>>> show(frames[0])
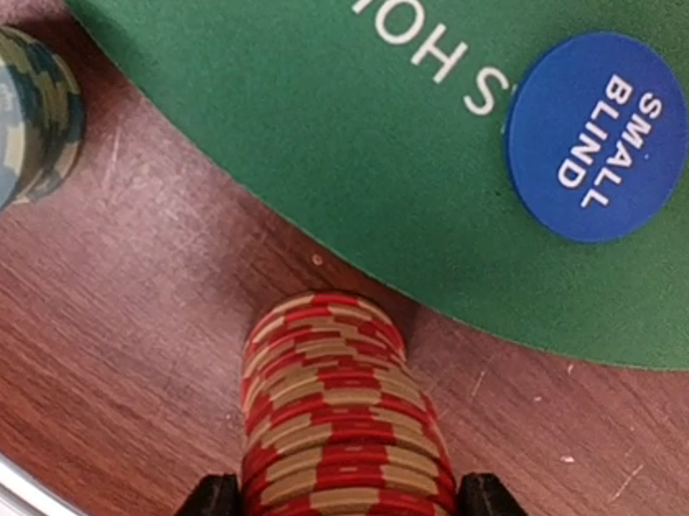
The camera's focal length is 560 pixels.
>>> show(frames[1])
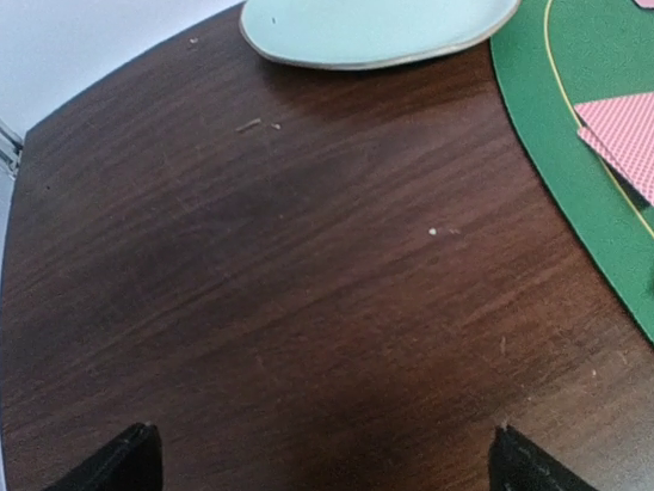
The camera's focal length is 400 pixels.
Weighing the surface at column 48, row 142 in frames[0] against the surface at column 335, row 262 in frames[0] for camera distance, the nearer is the surface at column 48, row 142 in frames[0].
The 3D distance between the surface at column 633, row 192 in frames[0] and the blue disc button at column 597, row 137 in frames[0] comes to 0.018 m.
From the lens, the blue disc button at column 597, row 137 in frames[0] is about 0.115 m away.
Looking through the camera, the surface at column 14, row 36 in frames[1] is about 0.270 m away.
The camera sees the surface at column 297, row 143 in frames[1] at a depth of 0.213 m.
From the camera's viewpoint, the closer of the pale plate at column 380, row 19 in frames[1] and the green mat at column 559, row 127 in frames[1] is the green mat.
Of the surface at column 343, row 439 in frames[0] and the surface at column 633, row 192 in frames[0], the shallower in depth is the surface at column 343, row 439 in frames[0].
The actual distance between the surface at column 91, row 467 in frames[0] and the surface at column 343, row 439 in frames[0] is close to 0.104 m.
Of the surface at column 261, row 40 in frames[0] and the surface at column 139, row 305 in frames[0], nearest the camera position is the surface at column 261, row 40 in frames[0].
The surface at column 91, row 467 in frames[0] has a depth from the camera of 0.149 m.
